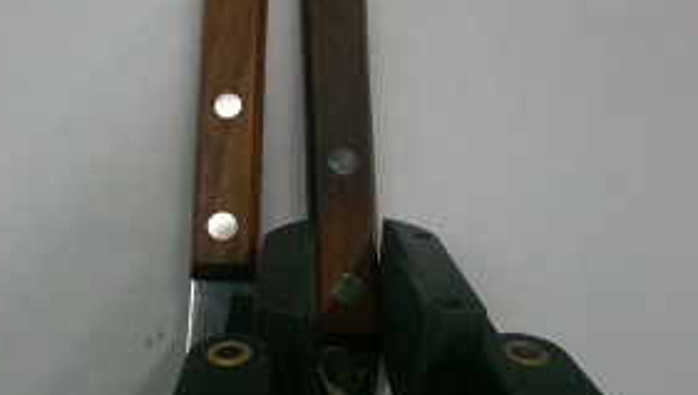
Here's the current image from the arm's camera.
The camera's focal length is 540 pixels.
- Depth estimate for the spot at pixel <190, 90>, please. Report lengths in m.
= 0.124
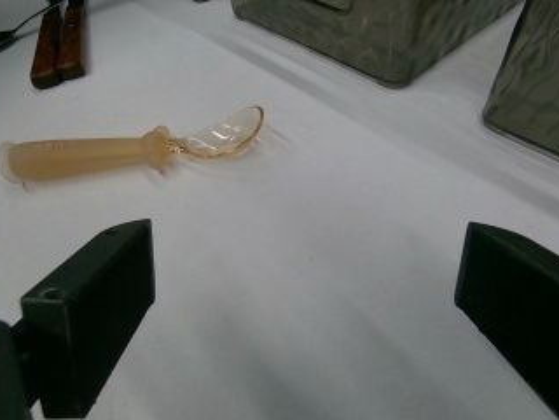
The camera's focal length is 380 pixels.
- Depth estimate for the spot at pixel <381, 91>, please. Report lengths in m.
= 0.207
